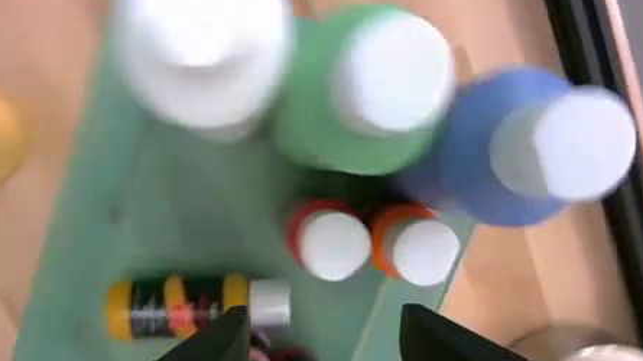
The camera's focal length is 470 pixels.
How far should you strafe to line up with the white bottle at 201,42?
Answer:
3 cm left, roughly.
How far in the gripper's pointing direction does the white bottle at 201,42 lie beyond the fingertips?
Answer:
2 cm ahead.
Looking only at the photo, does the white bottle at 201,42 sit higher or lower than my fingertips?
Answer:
In the photo, the white bottle at 201,42 appears higher than the fingertips.
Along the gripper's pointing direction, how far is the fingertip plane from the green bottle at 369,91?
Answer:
Looks like 2 cm.
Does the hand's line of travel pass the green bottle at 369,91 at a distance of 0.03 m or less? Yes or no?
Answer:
no
